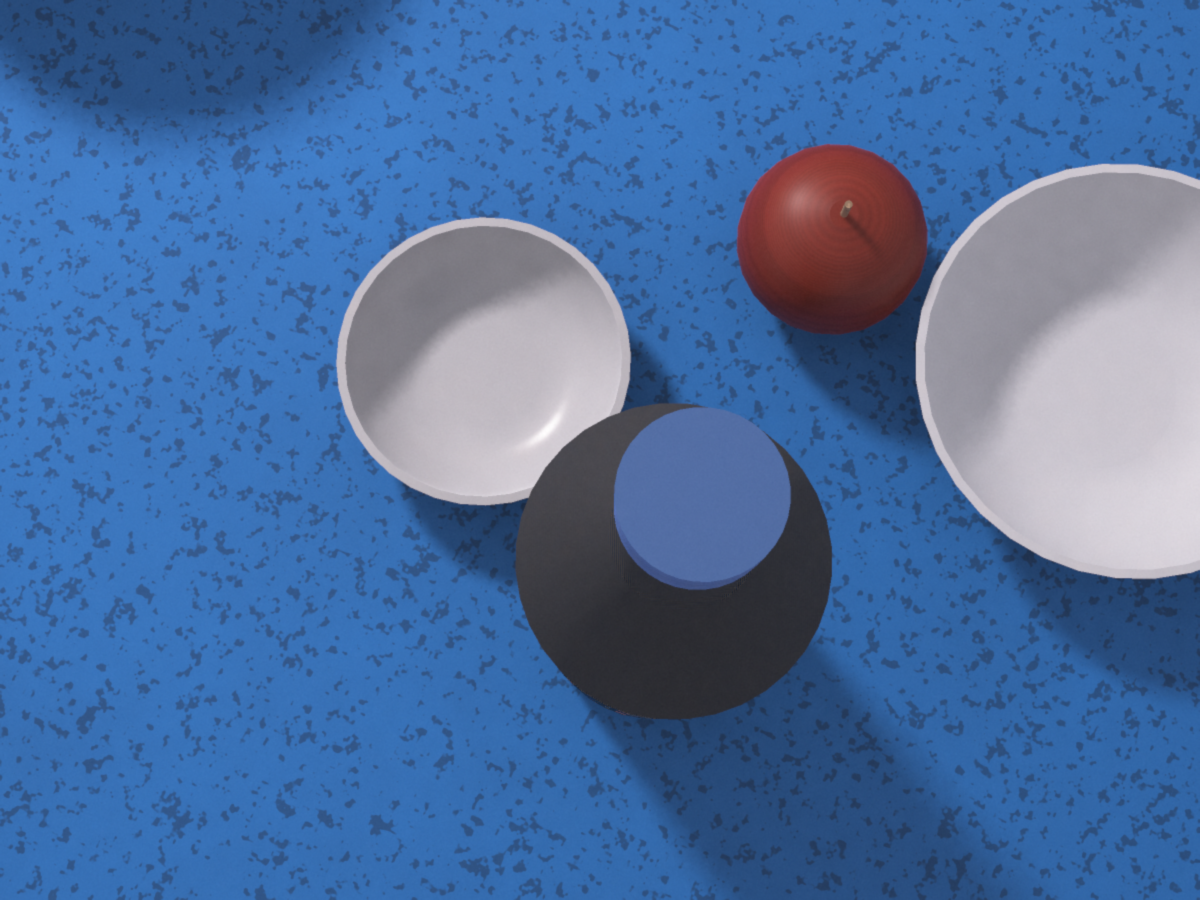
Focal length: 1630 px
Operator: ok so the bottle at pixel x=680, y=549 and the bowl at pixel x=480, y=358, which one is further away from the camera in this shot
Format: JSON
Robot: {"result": "bowl"}
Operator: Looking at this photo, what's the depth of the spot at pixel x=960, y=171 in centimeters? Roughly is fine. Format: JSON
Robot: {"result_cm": 60}
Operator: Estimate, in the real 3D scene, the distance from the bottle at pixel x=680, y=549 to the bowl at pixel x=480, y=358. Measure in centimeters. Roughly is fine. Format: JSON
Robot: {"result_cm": 32}
